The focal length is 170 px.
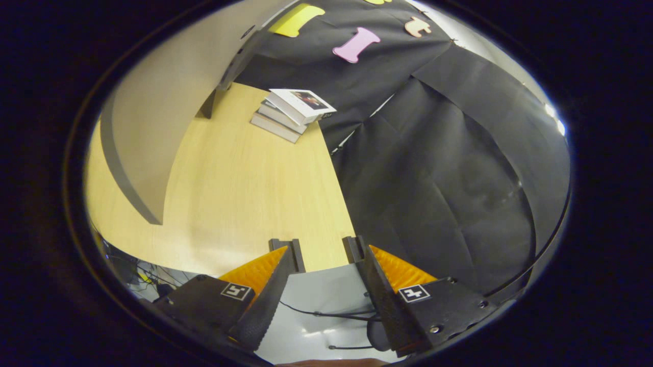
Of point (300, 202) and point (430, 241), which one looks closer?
point (300, 202)

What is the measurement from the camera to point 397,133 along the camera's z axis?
918 millimetres

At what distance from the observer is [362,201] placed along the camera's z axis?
120.6 centimetres

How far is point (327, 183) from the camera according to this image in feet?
1.482

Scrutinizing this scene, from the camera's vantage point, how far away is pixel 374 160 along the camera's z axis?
1081mm

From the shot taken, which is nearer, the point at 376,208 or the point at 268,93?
the point at 268,93

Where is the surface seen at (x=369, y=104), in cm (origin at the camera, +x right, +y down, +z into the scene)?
(30.9, -70.9, 91.8)

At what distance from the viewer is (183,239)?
0.630ft

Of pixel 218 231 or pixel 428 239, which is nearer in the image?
pixel 218 231

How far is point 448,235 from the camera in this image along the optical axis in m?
0.750

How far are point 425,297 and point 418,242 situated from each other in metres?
1.044

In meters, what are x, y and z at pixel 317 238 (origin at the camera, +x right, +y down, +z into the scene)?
(-0.011, 0.093, 0.338)

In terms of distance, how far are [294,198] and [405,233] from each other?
0.890 metres

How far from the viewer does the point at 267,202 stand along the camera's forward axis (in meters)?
0.322

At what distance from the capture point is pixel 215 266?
20.4 centimetres

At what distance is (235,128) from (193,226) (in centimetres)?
31.7

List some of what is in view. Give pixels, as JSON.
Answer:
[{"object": "open cabinet door", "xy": [148, 127]}]

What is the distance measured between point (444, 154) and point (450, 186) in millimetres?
200
